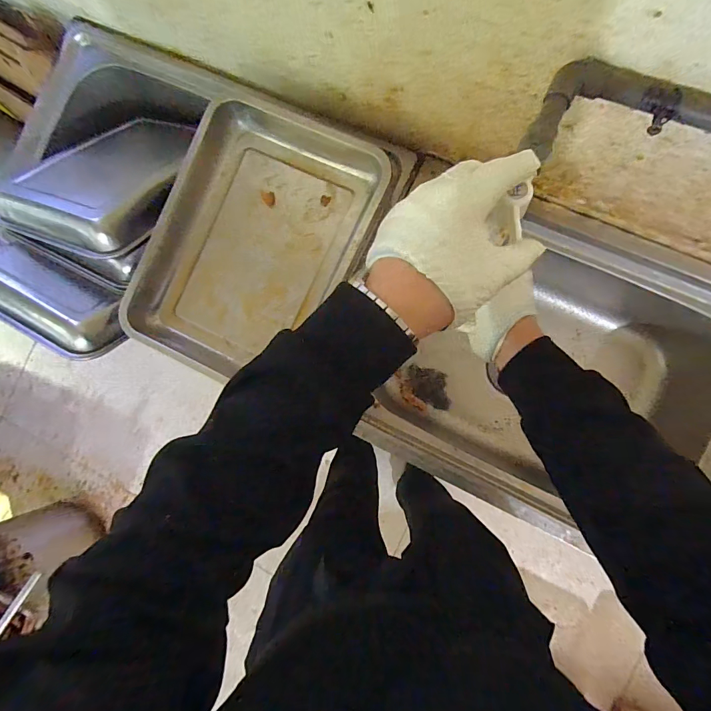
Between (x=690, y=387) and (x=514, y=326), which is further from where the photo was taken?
(x=690, y=387)

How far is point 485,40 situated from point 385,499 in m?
1.221

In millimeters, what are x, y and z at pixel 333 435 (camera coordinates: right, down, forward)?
(-35, 124, 600)

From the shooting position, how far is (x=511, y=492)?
590 mm

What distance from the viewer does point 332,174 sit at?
591 millimetres

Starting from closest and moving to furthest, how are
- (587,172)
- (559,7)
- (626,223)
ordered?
(559,7) < (587,172) < (626,223)

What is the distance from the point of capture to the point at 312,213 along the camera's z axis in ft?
1.929

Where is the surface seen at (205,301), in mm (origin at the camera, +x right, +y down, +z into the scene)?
(-237, -85, 616)

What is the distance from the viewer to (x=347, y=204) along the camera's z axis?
584mm

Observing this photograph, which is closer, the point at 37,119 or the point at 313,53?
the point at 313,53

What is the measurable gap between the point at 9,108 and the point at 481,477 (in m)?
1.853

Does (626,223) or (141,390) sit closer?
(626,223)

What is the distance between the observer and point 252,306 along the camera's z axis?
616 millimetres

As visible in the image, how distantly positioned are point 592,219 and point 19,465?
200.3 cm

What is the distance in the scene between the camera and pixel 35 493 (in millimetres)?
1502

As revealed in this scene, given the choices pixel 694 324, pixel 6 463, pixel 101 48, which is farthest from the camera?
pixel 6 463

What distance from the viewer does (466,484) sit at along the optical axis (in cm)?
58.0

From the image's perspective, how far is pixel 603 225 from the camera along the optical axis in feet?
1.894

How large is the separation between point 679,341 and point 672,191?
1.004 feet

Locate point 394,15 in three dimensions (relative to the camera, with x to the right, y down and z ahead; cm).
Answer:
(4.0, -34.9, 39.8)

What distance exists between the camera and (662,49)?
0.315 metres

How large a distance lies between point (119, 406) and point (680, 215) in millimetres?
1743

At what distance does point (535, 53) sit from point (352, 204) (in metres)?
0.283
